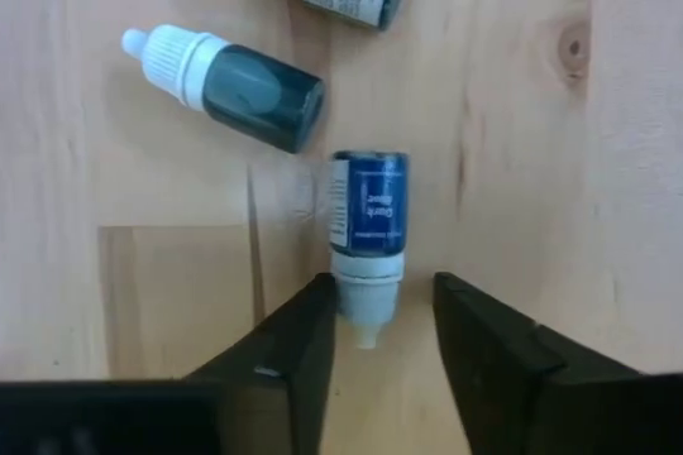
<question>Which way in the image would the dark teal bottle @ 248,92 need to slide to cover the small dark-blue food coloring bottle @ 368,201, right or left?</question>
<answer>Right.</answer>
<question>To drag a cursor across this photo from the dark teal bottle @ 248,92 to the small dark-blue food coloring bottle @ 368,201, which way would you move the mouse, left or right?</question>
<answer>Right.</answer>
